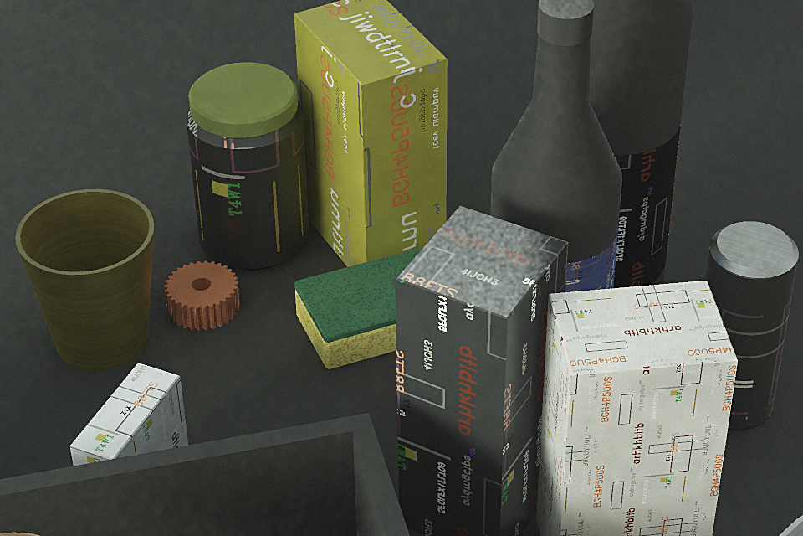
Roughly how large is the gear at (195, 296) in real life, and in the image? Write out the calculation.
Physical size ≈ 5.0 cm
Edge pixels: (165, 300), (239, 291)
Size in pixels = √((239 − 165)² + (300 − 291)²) = 75 px
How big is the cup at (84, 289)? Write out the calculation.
Physical size ≈ 11.9 cm
Edge pixels: (84, 189), (84, 369)
Size in pixels = 369 − 189 = 180 px
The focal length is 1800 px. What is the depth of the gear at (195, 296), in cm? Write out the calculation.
Depth = focal length × physical size / size in pixels = 1800 × 5.0 / 75 = 120.0 cm
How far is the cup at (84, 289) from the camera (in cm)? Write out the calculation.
Depth = focal length × physical size / size in pixels = 1800 × 11.9 / 180 = 119.0 cm
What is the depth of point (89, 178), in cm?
136.3
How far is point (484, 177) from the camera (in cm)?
136.0
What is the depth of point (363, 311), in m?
1.197
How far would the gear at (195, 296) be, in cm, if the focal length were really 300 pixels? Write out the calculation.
Depth = focal length × physical size / size in pixels = 300 × 5.0 / 75 = 20.0 cm
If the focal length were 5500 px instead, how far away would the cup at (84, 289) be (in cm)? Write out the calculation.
Depth = focal length × physical size / size in pixels = 5500 × 11.9 / 180 = 363.6 cm
